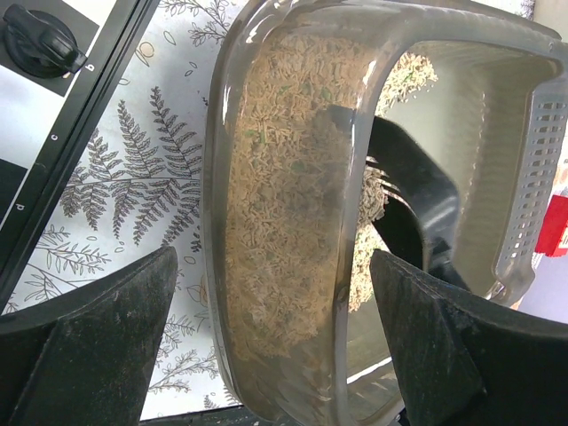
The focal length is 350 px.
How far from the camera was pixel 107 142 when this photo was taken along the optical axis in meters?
0.19

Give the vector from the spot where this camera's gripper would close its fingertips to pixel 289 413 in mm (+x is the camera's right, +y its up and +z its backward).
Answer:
(8, -77, -18)

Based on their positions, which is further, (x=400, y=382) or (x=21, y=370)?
(x=400, y=382)

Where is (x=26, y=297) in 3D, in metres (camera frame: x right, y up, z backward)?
(-0.136, -0.044, -0.187)

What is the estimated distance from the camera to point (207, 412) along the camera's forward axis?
0.29 metres

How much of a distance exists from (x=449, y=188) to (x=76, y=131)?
0.17 metres

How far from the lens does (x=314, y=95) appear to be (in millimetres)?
123

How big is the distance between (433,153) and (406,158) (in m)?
0.19

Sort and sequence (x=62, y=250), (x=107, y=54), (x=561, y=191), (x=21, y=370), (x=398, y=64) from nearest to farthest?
(x=21, y=370), (x=107, y=54), (x=62, y=250), (x=398, y=64), (x=561, y=191)

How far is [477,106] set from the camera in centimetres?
34.9

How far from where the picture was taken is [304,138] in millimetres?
126

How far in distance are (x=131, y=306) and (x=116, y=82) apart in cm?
11.2

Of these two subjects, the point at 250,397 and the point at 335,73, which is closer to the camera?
the point at 335,73

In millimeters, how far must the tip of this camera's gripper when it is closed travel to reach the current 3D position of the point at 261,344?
41

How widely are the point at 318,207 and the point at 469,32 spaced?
0.371 feet

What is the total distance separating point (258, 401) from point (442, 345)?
12.0 cm

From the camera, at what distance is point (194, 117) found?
207 millimetres

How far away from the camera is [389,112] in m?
0.28

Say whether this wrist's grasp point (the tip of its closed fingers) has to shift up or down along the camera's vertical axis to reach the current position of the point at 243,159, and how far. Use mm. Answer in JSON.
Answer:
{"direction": "up", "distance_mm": 40}

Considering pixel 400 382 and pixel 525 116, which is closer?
pixel 400 382

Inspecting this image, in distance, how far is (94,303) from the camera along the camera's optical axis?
86mm

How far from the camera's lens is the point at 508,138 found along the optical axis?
1.037 ft

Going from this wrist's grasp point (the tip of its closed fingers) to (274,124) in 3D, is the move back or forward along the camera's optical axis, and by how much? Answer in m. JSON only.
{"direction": "back", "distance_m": 0.019}

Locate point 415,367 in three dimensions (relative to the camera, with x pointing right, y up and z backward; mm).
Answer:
(41, -44, -101)

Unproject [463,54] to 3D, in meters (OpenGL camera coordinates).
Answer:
(0.156, 0.135, -0.287)

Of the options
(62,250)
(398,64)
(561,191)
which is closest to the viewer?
(62,250)

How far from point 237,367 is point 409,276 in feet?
0.34
